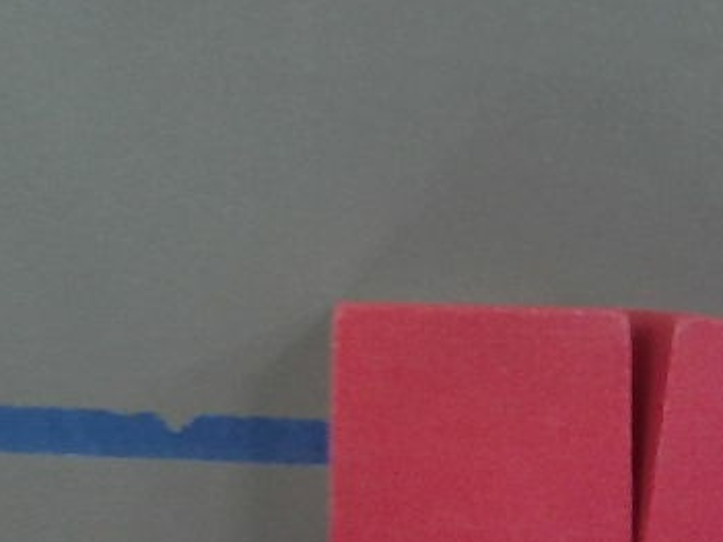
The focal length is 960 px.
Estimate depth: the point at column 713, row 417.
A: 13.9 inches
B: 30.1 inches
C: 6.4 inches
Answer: C
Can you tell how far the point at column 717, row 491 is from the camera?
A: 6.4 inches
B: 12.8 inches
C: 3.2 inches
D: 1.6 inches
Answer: A
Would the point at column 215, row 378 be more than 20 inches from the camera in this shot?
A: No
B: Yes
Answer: A
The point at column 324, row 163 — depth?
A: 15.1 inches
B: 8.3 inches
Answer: B
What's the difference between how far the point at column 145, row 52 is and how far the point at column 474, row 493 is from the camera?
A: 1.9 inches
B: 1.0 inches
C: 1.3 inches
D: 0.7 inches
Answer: A
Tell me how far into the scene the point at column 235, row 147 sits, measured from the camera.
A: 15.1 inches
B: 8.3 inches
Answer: B
